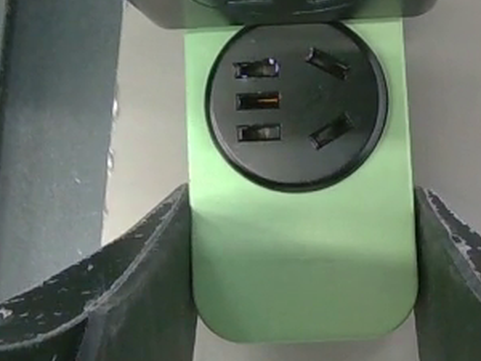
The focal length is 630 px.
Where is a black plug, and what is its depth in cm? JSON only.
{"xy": [295, 105], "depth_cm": 12.6}
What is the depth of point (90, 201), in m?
0.16
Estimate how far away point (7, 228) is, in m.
0.16
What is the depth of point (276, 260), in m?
0.13
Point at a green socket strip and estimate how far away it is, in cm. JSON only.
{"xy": [313, 265], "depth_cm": 12.9}
